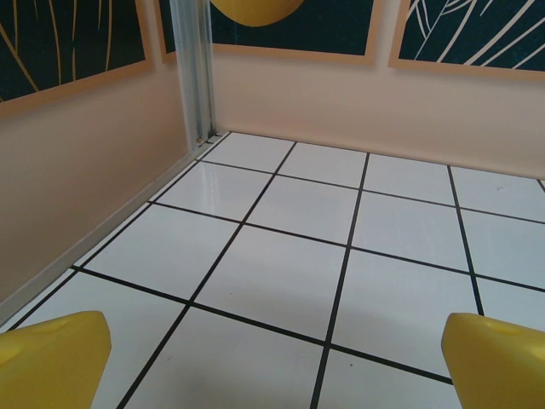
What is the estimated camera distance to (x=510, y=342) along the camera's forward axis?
70 mm

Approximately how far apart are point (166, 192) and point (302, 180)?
15.3 centimetres

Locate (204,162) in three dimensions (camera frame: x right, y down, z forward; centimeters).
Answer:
(-8.3, -5.5, 42.3)

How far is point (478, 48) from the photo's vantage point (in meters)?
0.39

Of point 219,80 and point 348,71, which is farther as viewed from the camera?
point 219,80

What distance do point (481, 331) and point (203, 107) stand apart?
0.51 meters

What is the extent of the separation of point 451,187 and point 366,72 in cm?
18.6

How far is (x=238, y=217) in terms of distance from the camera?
0.33 meters

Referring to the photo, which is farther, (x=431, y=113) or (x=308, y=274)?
(x=431, y=113)

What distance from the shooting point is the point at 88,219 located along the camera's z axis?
13.89 inches

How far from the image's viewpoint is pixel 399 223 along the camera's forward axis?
324 millimetres

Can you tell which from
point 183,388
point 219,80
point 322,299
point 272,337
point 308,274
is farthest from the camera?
point 219,80

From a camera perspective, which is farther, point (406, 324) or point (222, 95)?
point (222, 95)

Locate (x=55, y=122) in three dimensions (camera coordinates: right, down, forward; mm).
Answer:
(-201, -79, 312)

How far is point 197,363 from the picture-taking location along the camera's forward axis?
0.671 ft

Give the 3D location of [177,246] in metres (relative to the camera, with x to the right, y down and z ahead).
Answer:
(-0.081, 0.035, 0.292)

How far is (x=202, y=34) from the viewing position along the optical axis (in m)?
0.47

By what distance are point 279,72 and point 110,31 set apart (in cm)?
22.2

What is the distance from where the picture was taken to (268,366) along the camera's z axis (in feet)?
0.67

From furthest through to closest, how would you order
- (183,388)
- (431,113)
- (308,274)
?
1. (431,113)
2. (308,274)
3. (183,388)

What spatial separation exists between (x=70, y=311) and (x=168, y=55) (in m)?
0.35

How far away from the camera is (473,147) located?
1.472 ft

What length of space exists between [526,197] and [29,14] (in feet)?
1.68
